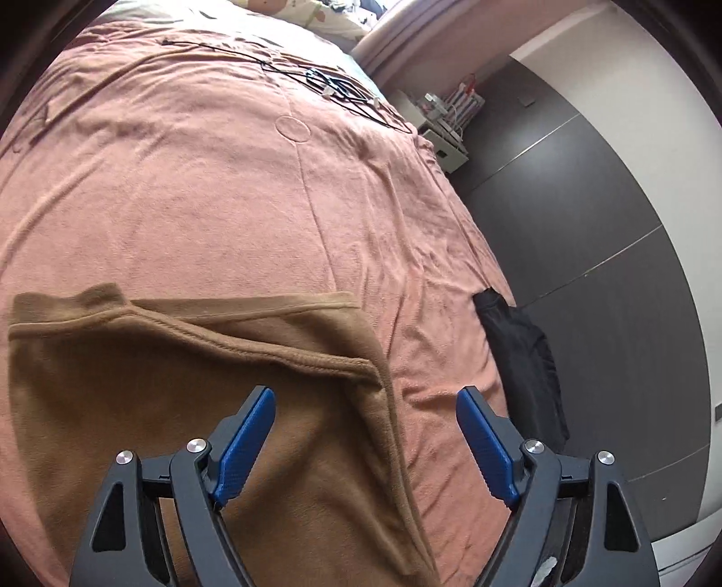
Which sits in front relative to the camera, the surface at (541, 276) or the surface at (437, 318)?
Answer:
The surface at (437, 318)
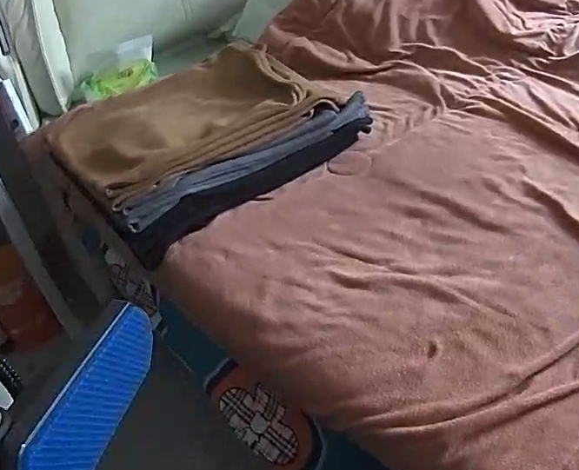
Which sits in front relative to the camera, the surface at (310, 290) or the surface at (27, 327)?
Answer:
The surface at (310, 290)
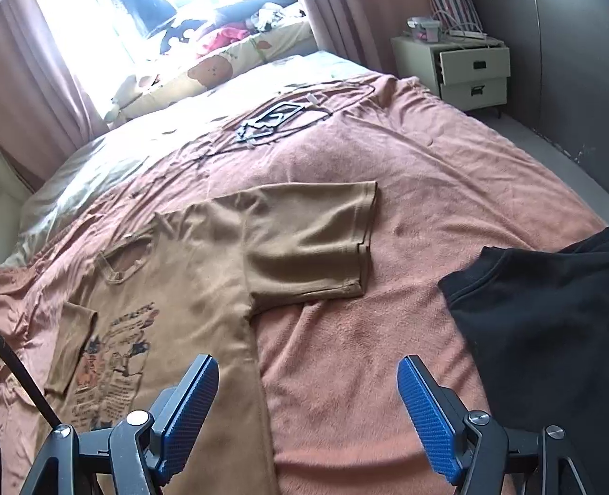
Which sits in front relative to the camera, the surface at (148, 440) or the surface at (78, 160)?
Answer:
The surface at (148, 440)
